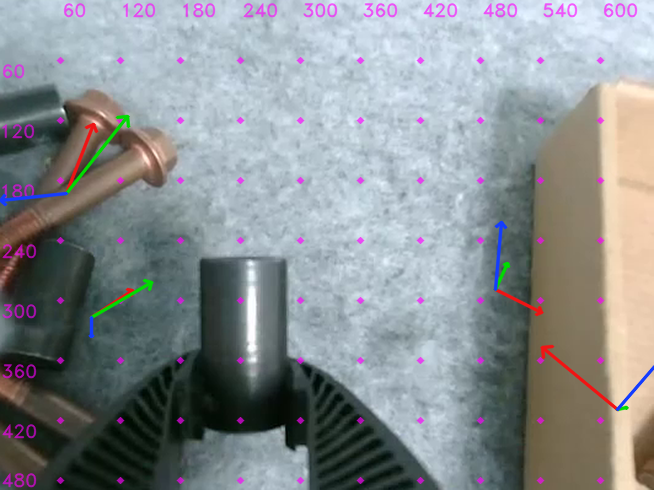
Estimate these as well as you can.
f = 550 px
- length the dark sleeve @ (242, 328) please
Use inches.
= 1.4
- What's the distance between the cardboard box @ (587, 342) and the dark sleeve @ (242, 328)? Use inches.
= 3.8
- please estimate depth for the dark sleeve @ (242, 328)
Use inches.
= 4.5
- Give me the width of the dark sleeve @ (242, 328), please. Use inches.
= 0.7
